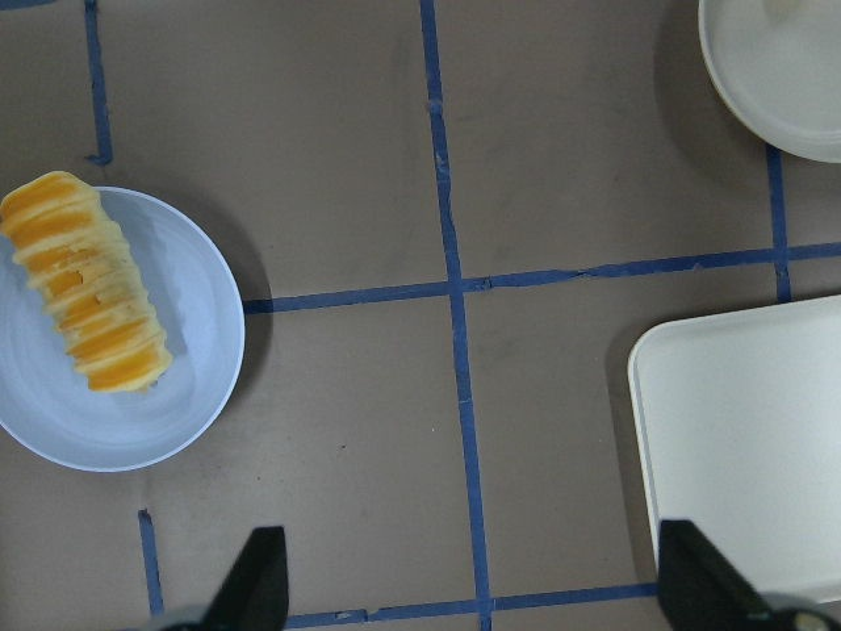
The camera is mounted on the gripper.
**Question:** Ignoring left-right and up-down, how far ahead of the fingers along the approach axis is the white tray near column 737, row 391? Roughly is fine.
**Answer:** 0.28 meters.

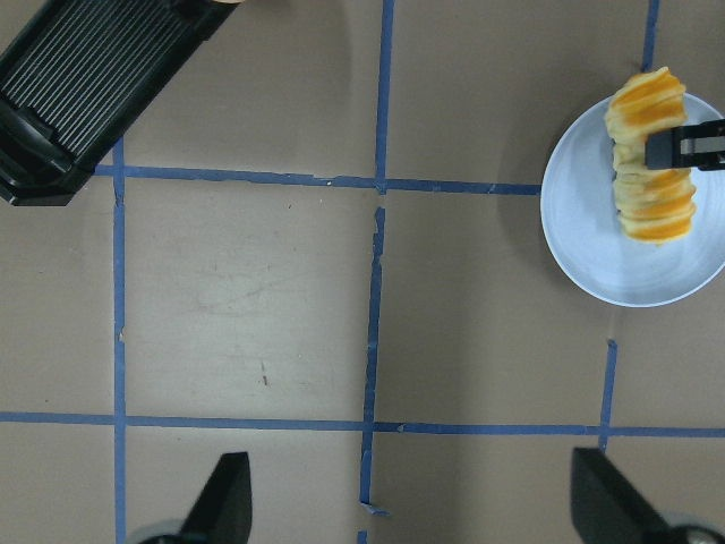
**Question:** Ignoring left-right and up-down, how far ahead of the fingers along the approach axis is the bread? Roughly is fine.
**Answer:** 0.30 meters.

